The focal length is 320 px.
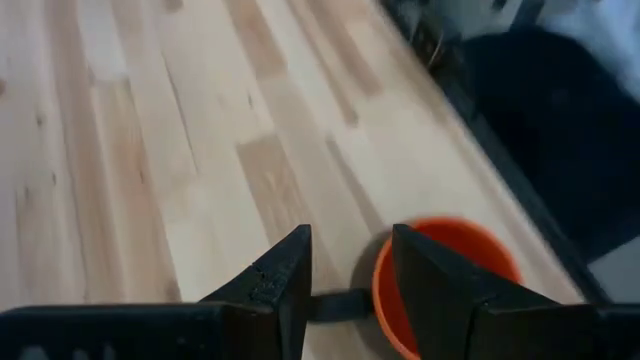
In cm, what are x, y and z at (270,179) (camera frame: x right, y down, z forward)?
(-5.5, -0.3, 33.9)

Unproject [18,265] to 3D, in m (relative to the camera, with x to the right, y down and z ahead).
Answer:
(-0.284, 0.077, 0.298)

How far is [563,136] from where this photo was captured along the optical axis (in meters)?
0.367

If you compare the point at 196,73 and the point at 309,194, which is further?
the point at 196,73

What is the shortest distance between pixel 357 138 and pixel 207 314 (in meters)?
0.337

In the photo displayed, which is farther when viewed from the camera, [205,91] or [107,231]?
[205,91]

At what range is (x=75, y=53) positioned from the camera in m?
0.406

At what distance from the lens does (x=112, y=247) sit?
0.307 m

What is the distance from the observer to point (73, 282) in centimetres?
29.3

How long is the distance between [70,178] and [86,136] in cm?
5.2

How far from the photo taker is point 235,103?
14.96 inches

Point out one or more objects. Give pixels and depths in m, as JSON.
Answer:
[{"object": "dark handle", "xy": [337, 304], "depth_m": 0.281}]

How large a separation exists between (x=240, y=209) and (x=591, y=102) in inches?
17.03

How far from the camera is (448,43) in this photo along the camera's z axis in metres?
0.363

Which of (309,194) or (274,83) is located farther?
(274,83)

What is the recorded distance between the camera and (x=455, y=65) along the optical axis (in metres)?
0.376

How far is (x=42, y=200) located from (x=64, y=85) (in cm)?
15.0

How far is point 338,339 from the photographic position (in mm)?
277
